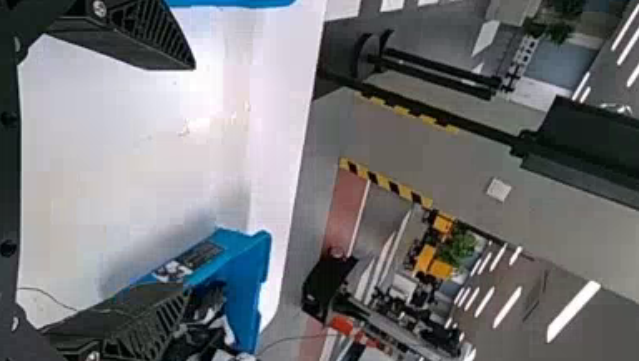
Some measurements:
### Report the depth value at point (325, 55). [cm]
210.4 cm

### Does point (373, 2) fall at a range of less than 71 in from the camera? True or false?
false

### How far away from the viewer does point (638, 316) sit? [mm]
3365 mm

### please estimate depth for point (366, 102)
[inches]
103.2 in

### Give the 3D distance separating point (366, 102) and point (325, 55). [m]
0.625 m

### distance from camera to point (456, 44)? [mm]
4786 mm

